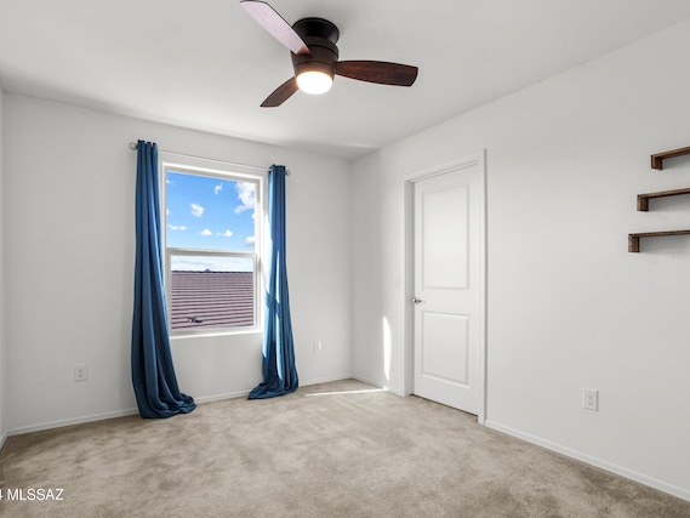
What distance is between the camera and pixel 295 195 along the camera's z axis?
14.9 feet

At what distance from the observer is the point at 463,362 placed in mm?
3633

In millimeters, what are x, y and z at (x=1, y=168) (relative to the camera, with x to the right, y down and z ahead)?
(-2462, -653, 3087)

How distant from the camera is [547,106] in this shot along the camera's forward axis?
9.57 ft

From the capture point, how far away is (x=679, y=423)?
2245 millimetres

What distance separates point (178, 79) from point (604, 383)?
3.37 meters

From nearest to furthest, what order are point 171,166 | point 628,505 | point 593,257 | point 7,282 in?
point 628,505 < point 593,257 < point 7,282 < point 171,166

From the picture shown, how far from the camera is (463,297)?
3.64 m

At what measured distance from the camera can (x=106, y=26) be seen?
2.33 m

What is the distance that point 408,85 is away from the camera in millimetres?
2403

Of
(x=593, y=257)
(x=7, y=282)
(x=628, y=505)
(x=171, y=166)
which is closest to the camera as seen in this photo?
(x=628, y=505)

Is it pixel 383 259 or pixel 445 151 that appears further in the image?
pixel 383 259

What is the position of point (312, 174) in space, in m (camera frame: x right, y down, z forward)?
(-0.36, -0.92, 4.66)

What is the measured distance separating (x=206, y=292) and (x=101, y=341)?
0.96m

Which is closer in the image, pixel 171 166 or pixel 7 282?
pixel 7 282

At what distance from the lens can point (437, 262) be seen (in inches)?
154

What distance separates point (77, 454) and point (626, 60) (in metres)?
4.18

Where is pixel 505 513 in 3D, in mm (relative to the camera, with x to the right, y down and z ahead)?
(783, 1246, 2094)

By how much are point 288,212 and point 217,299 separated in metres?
1.13

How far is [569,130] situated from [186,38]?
7.97 ft

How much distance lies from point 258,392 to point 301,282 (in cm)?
118

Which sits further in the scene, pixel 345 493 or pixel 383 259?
pixel 383 259

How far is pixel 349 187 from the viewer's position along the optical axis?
4.93 m
